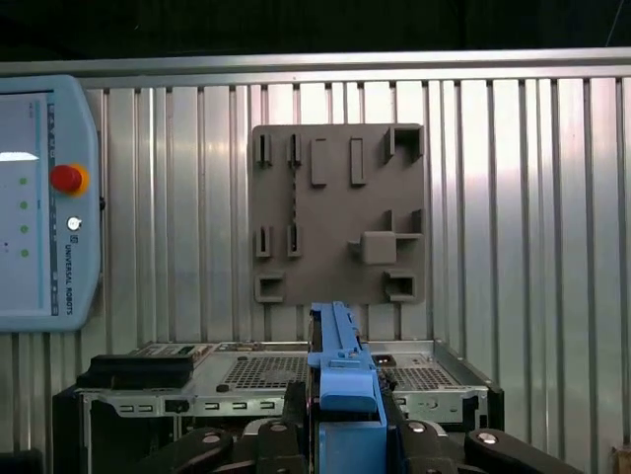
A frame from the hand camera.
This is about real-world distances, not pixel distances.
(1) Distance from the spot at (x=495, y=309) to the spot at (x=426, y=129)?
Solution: 23.5 centimeters
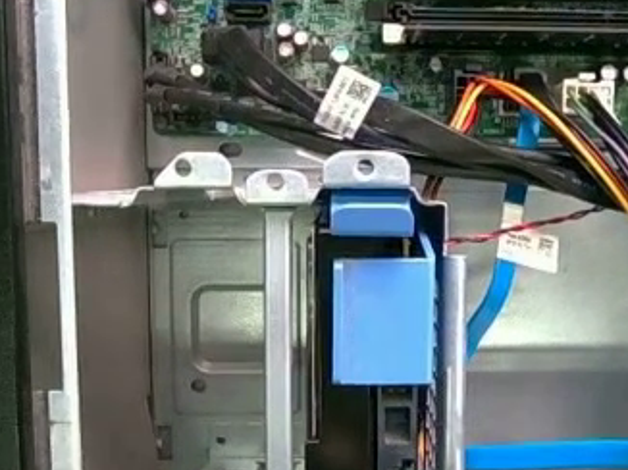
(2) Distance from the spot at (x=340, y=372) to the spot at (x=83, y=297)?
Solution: 10.5 centimeters
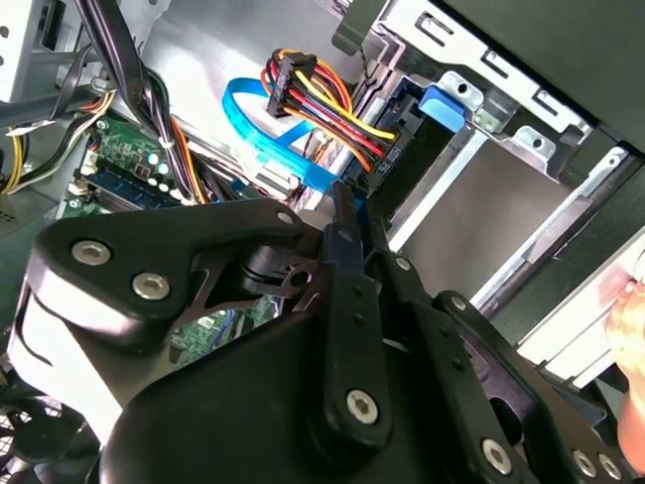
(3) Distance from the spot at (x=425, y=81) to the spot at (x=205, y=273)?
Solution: 10.2 centimeters
